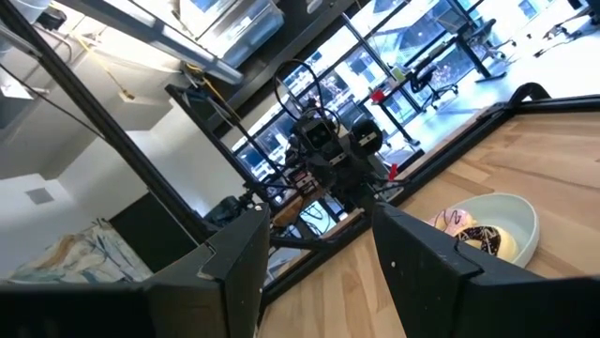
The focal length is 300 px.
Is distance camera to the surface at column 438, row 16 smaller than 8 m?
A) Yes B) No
A
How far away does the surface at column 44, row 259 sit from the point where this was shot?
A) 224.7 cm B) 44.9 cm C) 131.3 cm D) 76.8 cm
A
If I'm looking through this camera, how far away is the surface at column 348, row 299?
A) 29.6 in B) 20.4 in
B
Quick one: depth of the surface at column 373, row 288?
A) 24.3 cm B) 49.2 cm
B
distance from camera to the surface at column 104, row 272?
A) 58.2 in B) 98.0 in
B
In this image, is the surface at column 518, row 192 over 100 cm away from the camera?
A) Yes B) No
B
